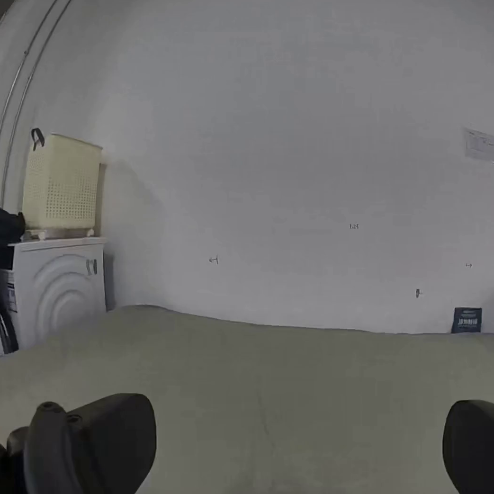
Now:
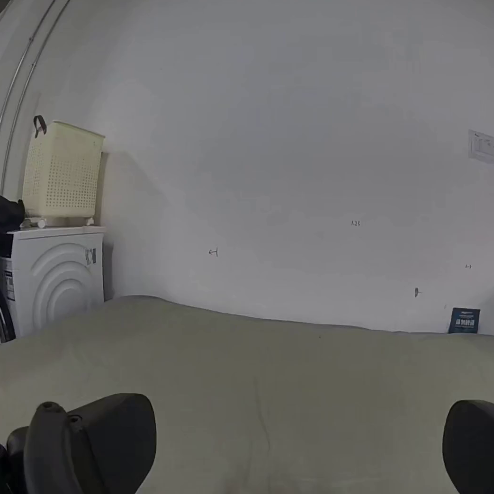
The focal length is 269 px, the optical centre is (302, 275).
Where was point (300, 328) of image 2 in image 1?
[303, 333]
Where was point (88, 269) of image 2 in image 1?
[89, 279]
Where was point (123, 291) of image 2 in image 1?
[125, 301]
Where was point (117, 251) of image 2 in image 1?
[118, 261]
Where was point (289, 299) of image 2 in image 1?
[291, 304]
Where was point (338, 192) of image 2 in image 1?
[336, 195]
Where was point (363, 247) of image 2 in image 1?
[362, 250]
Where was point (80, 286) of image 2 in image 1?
[82, 297]
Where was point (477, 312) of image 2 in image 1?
[479, 311]
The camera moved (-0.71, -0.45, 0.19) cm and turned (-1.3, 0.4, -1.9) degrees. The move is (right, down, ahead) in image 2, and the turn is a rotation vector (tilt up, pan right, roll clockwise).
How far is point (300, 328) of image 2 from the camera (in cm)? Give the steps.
In image 1: (303, 333)
Lens distortion: small
Corrected for the turn = (303, 333) rotated by (1.3, -0.4, 1.9) degrees = (299, 327)
Shift in x = 299 - 300 = -1 px, too small to triangulate
Estimated depth ≈ 110.1 cm
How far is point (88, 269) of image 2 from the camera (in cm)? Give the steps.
In image 1: (89, 279)
Lens distortion: too large to triangulate
Estimated depth ≈ 101.5 cm
